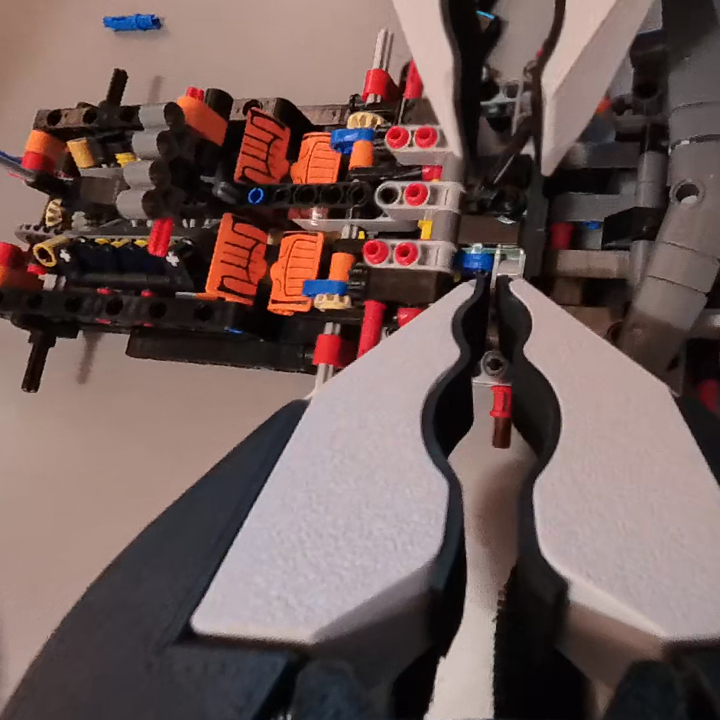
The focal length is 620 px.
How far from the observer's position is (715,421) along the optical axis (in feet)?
0.27

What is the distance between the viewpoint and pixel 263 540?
78 mm

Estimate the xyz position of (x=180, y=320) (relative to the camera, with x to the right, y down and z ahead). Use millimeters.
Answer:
(-48, -11, 190)

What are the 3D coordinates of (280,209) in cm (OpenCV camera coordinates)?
(-2.0, -4.2, 18.1)

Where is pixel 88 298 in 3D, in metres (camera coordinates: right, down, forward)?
(-0.078, -0.019, 0.208)

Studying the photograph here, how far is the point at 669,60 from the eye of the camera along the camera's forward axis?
0.13m

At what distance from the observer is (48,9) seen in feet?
0.97

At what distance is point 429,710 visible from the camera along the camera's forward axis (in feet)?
0.54

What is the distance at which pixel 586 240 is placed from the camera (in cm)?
15.4

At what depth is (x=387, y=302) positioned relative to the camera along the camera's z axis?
0.523 feet

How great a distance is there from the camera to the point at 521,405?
0.332 feet

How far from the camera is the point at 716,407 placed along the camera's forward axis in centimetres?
14.4
